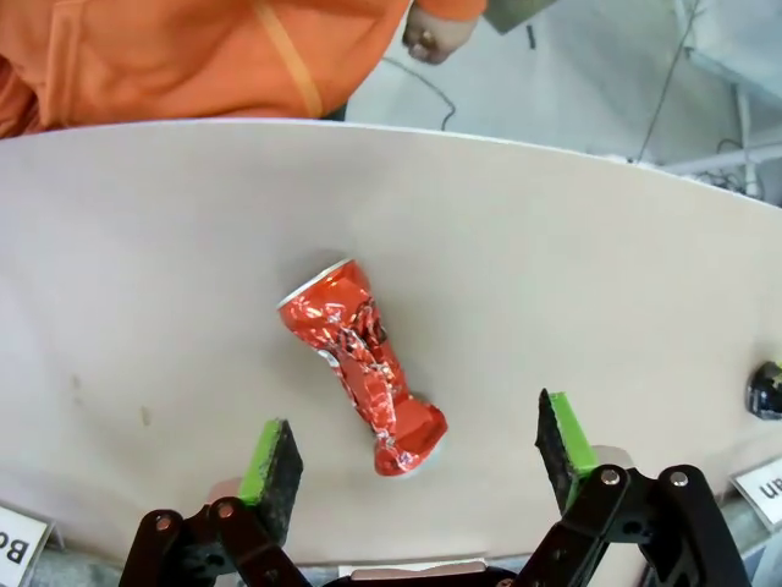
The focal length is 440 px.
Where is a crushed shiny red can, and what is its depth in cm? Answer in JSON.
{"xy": [332, 312], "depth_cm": 21.8}
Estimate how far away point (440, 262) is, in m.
0.27
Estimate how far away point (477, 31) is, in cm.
117.7
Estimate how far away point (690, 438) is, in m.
0.32
